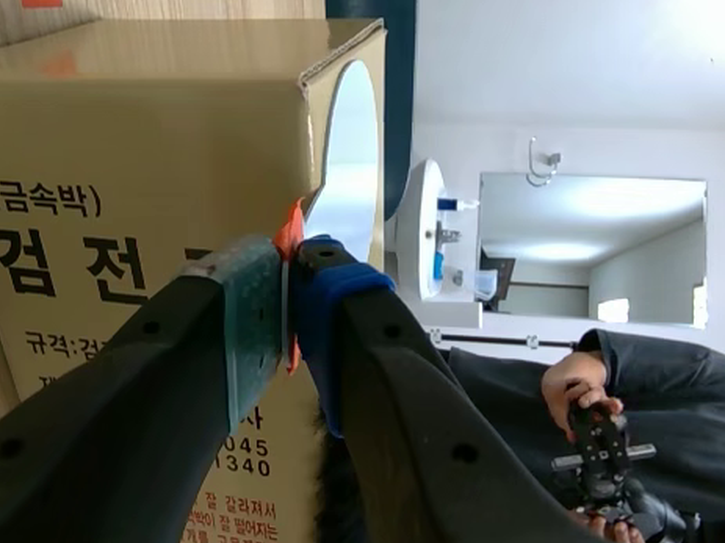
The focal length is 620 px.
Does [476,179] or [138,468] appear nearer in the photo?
[138,468]

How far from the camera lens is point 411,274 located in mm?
2293

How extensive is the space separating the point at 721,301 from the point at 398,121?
7.022 feet

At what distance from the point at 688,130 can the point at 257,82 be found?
266.4 centimetres

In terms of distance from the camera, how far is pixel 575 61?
197.6cm

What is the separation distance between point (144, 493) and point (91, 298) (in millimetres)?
103

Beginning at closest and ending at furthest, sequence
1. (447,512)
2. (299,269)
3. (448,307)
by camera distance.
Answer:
(447,512) → (299,269) → (448,307)

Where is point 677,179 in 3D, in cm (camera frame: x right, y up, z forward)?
(122.7, 36.2, 239.3)

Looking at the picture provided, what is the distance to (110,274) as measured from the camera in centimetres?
16.0

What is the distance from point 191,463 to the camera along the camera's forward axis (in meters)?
0.09

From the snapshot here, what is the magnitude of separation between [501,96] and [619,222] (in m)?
0.95

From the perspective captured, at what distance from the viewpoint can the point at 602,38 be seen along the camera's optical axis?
1.81 meters

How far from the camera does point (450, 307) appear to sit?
2.31 meters

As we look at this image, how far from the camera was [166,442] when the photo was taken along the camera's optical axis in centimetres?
8.1

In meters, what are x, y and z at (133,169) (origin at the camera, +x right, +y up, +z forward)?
(-0.055, 0.024, 0.144)

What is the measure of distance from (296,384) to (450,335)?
2.04m

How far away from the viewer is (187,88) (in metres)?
0.13

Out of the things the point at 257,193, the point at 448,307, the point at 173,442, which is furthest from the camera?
the point at 448,307

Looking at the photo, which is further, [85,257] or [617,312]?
[617,312]

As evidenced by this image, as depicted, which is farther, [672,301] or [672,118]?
[672,301]

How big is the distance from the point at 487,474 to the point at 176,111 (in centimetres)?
10.6

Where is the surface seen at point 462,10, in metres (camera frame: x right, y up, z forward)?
(0.288, 0.754, 1.737)

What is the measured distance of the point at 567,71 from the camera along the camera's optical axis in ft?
6.71
